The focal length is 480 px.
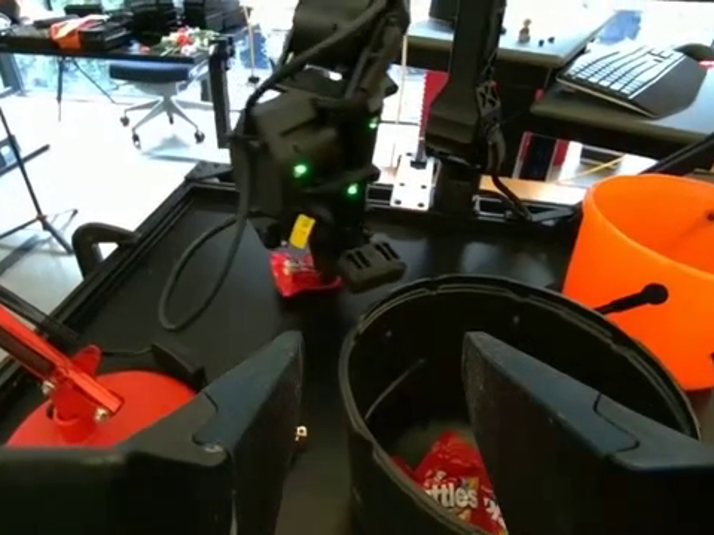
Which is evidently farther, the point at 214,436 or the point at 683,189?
the point at 683,189

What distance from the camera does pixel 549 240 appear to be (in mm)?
621

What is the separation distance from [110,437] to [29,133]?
10.899 ft

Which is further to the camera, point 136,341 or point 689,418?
point 136,341

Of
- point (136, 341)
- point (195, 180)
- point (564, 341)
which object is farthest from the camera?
point (195, 180)

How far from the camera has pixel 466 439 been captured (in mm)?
366

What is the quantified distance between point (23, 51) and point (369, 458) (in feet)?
7.070

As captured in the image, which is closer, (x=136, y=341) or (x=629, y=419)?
(x=629, y=419)

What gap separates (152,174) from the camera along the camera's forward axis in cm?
256.0

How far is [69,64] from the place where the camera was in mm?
3217

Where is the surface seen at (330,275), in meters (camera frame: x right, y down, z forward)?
(-0.027, 0.008, 0.489)

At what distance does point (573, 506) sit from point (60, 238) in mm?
2317

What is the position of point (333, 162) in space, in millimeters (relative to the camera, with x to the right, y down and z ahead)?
(-18, -77, 357)

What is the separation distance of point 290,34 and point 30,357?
0.283m

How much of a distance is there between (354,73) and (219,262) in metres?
0.293

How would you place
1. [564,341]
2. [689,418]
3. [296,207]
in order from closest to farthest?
1. [689,418]
2. [564,341]
3. [296,207]

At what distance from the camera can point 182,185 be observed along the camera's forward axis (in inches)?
26.10

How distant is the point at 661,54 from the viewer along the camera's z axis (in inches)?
42.95

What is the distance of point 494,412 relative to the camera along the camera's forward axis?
0.088 metres

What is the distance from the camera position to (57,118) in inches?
121.78

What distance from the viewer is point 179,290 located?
0.502m

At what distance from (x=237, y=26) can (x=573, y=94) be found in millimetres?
1639

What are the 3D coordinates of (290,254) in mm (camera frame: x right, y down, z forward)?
(-72, -14, 517)
